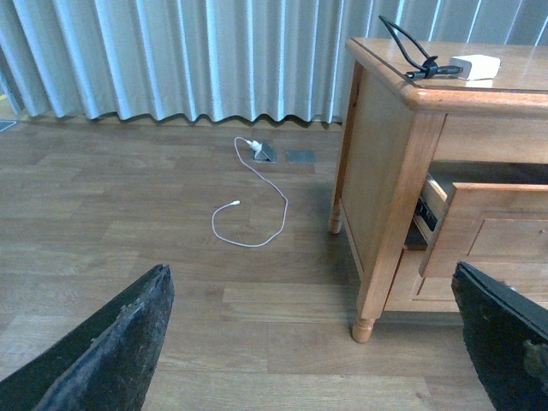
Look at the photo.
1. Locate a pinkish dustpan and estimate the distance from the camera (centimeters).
I don't see a pinkish dustpan.
2. How far is the charger at pixel [475, 65] from me, looking through this camera? Tell me briefly.
The depth of the charger at pixel [475, 65] is 40.5 cm.
3. Give the pixel coordinates of a cabinet.
[385, 171]
